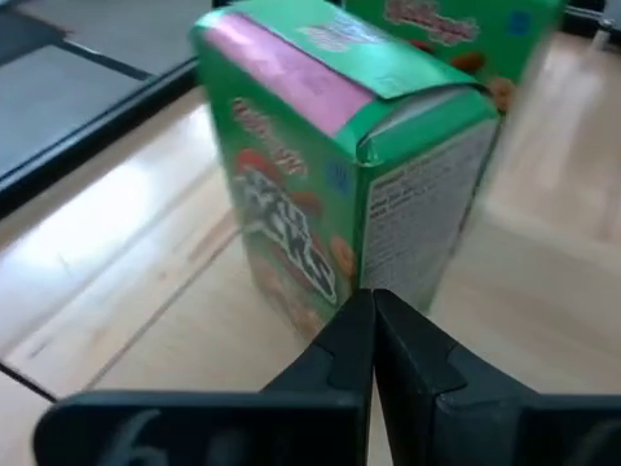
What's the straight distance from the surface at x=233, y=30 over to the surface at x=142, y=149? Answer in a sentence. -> Taking depth into account, the surface at x=233, y=30 and the surface at x=142, y=149 are 271 millimetres apart.
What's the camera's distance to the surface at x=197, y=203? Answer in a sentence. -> Seen from the camera, the surface at x=197, y=203 lies at a depth of 309 millimetres.
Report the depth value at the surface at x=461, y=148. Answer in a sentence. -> From the viewpoint of this photo, the surface at x=461, y=148 is 98 millimetres away.
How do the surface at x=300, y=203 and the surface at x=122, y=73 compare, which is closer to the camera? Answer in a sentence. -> In the depth comparison of the surface at x=300, y=203 and the surface at x=122, y=73, the closer one is the surface at x=300, y=203.
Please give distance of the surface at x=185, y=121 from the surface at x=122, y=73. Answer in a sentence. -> The straight-line distance between the surface at x=185, y=121 and the surface at x=122, y=73 is 2143 millimetres.
